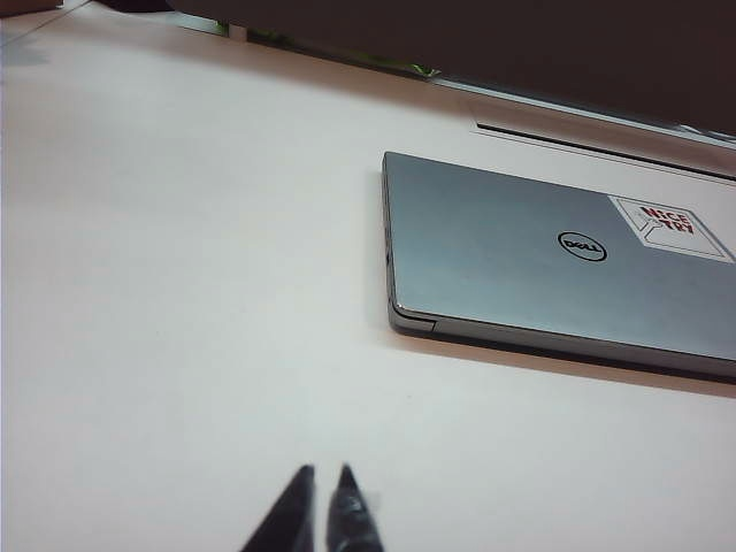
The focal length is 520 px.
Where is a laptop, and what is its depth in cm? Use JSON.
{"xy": [504, 261], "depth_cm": 38.8}
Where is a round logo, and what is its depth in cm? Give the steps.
Position in the image: (579, 244)
Edges: (558, 236), (606, 257)
Size in the image = √((606 - 558)² + (257 - 236)²) = 52 px
True size ≈ 4.1 cm
Depth = focal length · true size / size in the image = 520 · 4.1 / 52 = 41.0 cm
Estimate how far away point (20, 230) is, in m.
0.332
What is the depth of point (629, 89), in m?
0.758
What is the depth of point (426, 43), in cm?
71.8
